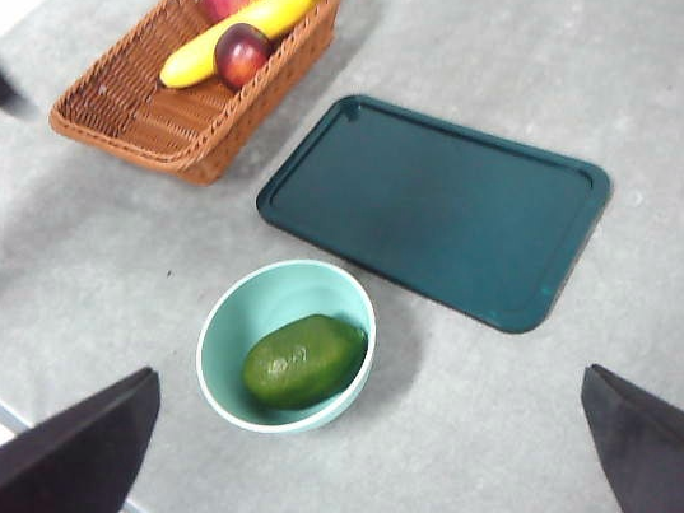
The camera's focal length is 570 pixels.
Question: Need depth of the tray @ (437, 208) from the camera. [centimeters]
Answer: 47

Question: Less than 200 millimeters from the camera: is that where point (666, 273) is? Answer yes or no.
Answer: No.

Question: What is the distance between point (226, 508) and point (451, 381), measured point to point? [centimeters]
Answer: 17

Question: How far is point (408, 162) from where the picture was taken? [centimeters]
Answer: 50

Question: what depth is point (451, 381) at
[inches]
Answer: 15

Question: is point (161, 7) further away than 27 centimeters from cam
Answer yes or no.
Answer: Yes.

